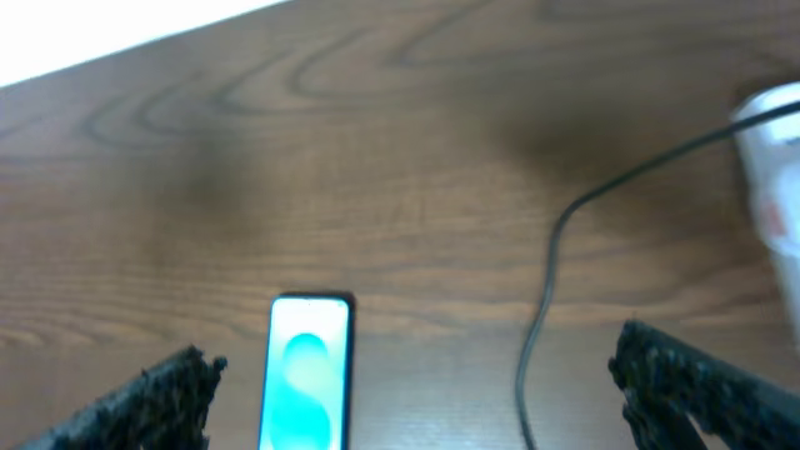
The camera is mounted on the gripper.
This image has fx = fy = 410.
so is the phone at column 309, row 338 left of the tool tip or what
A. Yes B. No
A.
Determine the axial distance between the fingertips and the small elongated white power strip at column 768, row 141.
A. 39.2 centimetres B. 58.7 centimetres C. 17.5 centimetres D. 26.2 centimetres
C.
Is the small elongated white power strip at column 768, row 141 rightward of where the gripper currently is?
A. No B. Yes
B.
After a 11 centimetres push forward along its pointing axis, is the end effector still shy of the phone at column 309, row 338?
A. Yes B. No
A.
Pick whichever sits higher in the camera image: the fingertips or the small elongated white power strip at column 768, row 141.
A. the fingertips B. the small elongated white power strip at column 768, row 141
B.
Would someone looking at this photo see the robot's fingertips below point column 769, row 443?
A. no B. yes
A.
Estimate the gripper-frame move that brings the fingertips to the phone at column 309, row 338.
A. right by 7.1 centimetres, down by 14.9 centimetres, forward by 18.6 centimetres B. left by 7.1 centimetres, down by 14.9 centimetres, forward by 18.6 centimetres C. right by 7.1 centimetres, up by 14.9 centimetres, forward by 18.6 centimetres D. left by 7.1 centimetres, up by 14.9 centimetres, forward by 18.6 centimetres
B.
